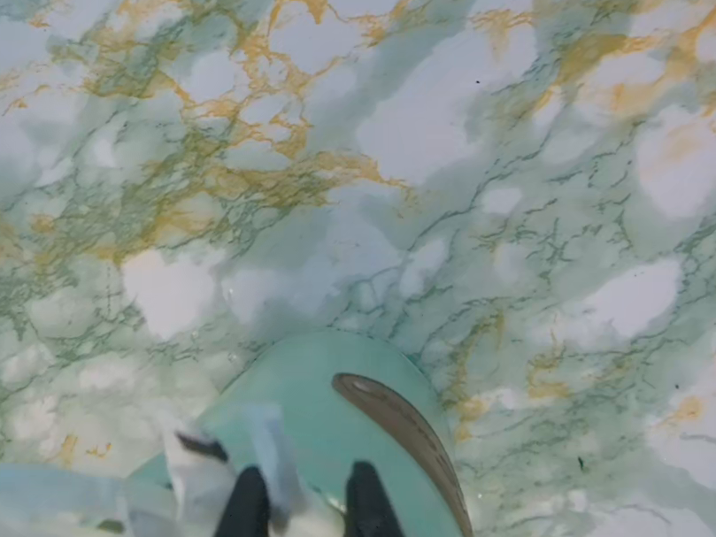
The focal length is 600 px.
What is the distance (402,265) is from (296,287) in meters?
0.050

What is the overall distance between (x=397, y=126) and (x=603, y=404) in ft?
0.460

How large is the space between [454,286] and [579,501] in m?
0.095

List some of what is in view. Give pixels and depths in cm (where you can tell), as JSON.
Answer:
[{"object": "green-veined marble worktop", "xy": [234, 56], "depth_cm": 27.4}, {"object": "pale green cup", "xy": [312, 378]}, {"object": "white wrapped straws", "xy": [188, 460]}]

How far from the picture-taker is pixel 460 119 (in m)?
0.271

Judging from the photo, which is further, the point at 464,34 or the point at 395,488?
the point at 464,34

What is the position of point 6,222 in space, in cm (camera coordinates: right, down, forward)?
(-18.0, -2.2, 28.5)

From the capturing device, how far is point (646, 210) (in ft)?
0.887

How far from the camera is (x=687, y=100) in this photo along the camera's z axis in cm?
26.6

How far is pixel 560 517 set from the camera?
281 millimetres

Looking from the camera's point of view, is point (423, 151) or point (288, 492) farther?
point (423, 151)

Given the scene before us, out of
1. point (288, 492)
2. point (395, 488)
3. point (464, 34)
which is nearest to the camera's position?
point (288, 492)

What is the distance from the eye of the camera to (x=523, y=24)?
0.877 feet

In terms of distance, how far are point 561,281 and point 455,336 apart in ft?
0.166

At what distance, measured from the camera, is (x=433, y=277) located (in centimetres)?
27.7

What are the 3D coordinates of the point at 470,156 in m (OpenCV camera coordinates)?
(0.050, -0.049, 0.272)

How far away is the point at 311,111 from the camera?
0.274 metres

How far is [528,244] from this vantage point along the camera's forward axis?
0.274 meters
